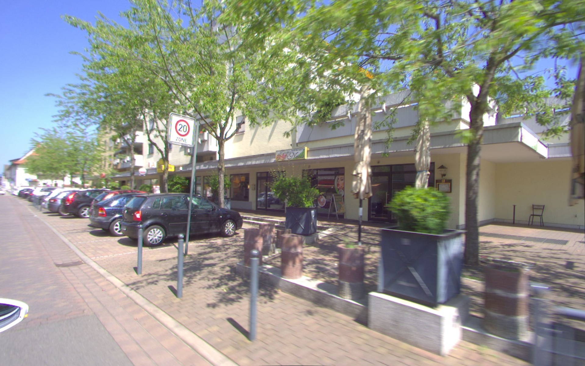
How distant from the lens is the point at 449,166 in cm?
1101

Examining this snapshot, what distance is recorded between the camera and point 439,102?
3.26m

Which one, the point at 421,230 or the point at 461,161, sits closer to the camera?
the point at 421,230

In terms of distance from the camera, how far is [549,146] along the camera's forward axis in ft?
35.7

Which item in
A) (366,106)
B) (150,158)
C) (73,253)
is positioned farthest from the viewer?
(150,158)

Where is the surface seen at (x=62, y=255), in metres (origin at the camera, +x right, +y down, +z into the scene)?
(-5.82, 1.61, 7.54)

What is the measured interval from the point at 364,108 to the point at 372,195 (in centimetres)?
278

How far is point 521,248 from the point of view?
7.56 meters

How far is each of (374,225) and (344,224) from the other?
1.14m

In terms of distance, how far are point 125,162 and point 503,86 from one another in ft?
146

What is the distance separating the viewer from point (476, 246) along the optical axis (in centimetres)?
570

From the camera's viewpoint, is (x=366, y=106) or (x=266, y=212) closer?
(x=366, y=106)

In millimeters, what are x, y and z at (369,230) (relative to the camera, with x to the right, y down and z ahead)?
(2622, 1384, 10291)

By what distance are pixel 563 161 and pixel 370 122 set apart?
11346 millimetres

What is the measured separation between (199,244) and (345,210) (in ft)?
25.1

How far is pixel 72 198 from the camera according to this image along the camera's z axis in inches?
614

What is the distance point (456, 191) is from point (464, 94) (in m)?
9.30

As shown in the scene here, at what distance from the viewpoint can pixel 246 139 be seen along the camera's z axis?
67.4 ft

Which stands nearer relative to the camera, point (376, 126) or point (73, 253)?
point (73, 253)

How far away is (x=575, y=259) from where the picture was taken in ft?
20.9

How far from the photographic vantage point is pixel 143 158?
119 feet

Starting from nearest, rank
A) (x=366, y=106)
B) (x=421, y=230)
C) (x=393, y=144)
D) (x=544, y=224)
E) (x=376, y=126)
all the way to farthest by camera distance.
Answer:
(x=421, y=230) < (x=366, y=106) < (x=376, y=126) < (x=393, y=144) < (x=544, y=224)

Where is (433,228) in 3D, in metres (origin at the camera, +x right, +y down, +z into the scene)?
(1.43, 0.39, 3.04)
